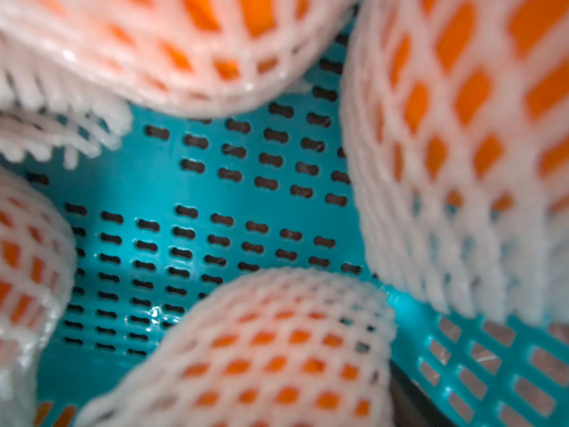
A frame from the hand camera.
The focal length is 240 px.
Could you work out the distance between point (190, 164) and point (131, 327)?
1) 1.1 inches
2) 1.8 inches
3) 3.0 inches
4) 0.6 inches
3) 3.0 inches
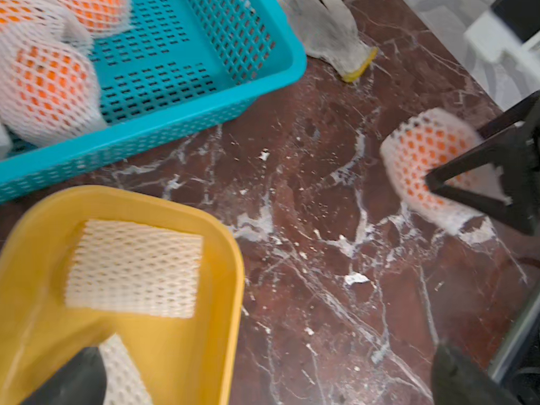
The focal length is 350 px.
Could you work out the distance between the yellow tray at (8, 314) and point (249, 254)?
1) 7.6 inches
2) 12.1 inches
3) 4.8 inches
1) 7.6 inches
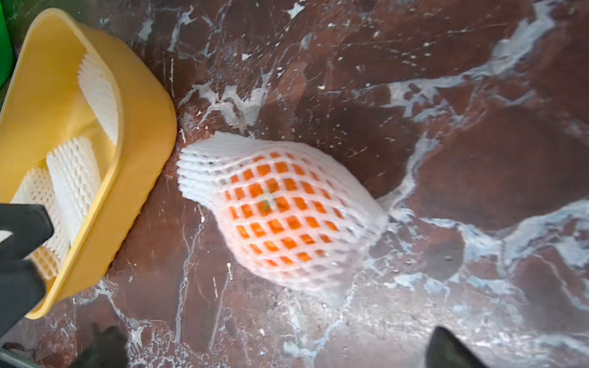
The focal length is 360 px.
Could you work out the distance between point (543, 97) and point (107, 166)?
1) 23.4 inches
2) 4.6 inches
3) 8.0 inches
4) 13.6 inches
4) 13.6 inches
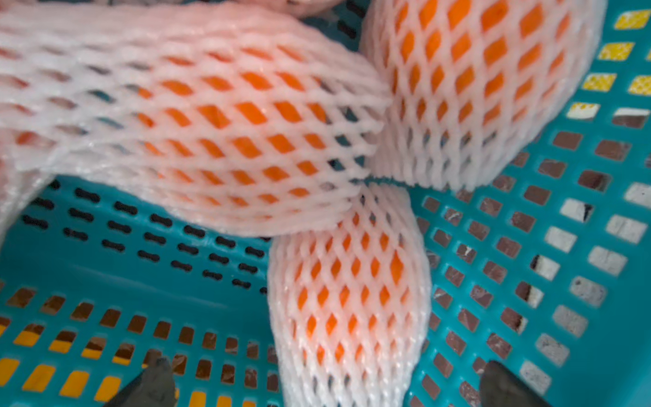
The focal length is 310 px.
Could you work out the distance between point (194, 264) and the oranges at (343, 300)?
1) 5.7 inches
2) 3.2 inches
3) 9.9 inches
2) 3.2 inches
